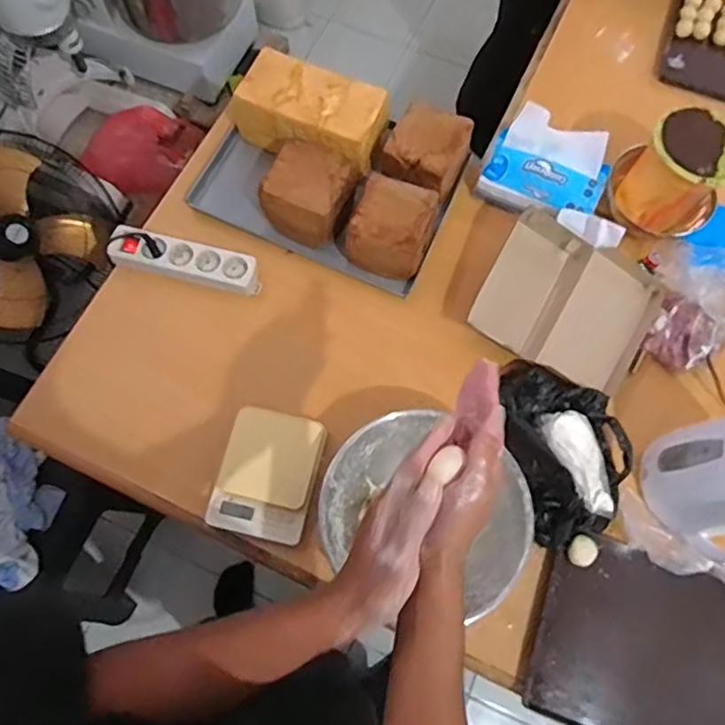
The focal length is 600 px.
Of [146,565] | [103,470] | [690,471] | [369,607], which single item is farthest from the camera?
[146,565]

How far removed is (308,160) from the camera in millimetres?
874

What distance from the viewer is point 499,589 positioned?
28.45 inches

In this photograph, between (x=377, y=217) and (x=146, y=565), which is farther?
(x=146, y=565)

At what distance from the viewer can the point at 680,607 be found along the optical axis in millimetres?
796

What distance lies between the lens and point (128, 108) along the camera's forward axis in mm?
1656

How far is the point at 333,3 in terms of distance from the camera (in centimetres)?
205.6

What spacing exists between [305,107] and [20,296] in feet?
2.741

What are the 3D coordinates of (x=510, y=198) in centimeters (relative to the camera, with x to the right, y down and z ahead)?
(23.0, -25.7, 93.2)

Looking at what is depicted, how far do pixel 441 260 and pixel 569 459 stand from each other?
36.3 centimetres

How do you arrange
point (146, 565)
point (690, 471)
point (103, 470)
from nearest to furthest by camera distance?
point (690, 471) < point (103, 470) < point (146, 565)

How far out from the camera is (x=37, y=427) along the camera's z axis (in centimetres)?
84.0

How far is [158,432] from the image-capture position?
869mm

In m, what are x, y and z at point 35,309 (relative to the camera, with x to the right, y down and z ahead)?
(-0.748, -0.120, 1.363)

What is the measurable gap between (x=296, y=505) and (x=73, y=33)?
1203 mm

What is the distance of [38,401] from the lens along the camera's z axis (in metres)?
0.848

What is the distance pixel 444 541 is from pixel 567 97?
0.941 metres

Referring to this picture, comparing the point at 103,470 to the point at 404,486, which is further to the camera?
the point at 103,470

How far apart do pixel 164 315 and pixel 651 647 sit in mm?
827

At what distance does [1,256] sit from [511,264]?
1084mm

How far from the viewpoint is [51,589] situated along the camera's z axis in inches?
40.72

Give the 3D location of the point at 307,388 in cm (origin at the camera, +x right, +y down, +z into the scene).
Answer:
(-8.2, 3.9, 88.1)

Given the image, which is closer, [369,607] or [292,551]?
[369,607]
